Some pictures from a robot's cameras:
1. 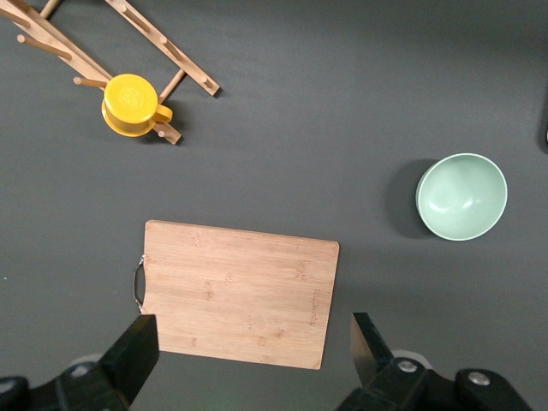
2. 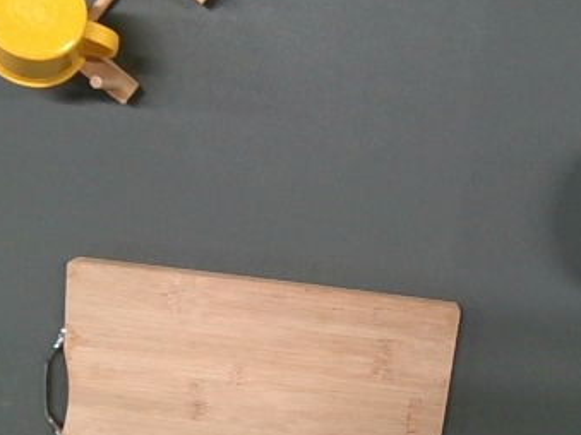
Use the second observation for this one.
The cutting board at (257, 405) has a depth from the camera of 22.5 inches.
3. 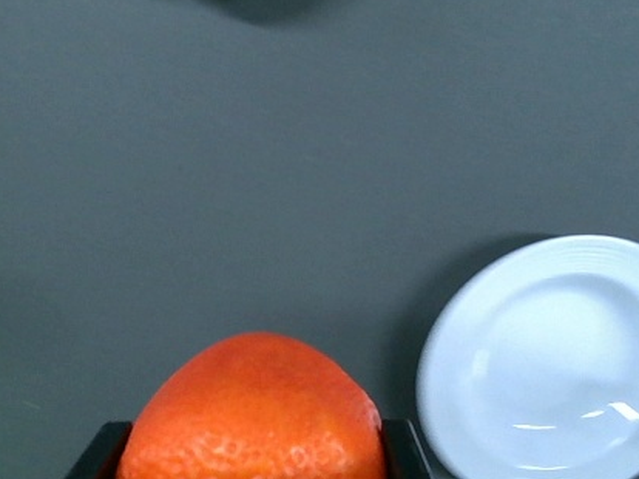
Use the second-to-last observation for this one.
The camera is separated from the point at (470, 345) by 22.0 inches.
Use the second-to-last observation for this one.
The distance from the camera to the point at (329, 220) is 21.9 inches.
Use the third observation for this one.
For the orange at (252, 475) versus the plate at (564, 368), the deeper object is the plate.
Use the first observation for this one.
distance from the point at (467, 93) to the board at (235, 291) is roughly 19.9 inches
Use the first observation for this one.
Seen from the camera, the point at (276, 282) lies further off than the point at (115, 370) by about 18.1 inches.
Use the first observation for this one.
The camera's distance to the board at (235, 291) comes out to 22.8 inches.
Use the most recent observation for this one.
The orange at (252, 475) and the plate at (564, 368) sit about 16.3 inches from each other.
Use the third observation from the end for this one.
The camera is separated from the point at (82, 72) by 19.0 inches.
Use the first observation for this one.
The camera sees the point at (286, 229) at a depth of 22.5 inches.
